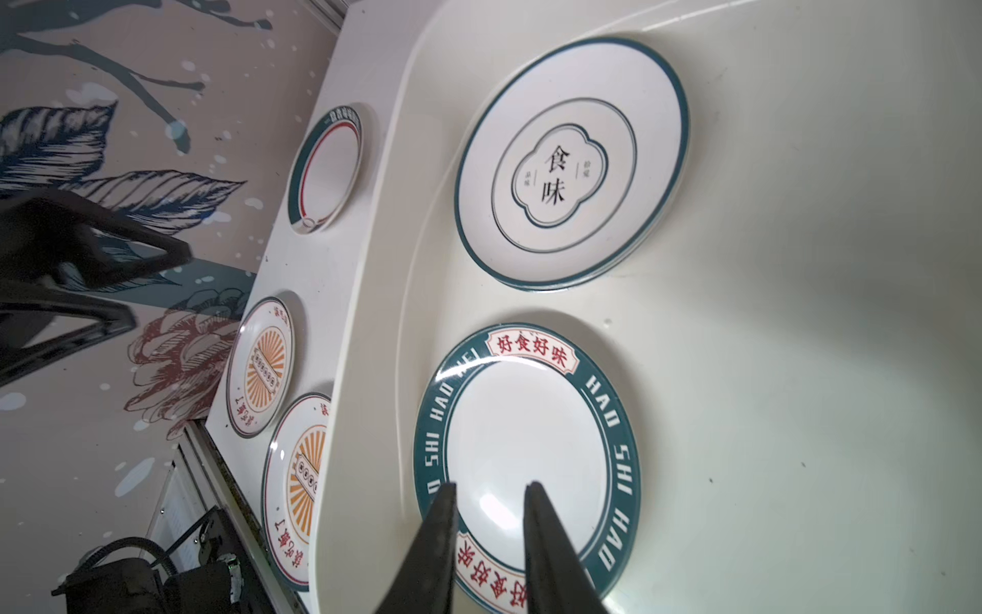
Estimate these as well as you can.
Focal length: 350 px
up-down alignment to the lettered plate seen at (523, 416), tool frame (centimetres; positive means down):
9.7
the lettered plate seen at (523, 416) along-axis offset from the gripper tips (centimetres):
12.9
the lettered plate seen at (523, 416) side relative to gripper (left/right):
right
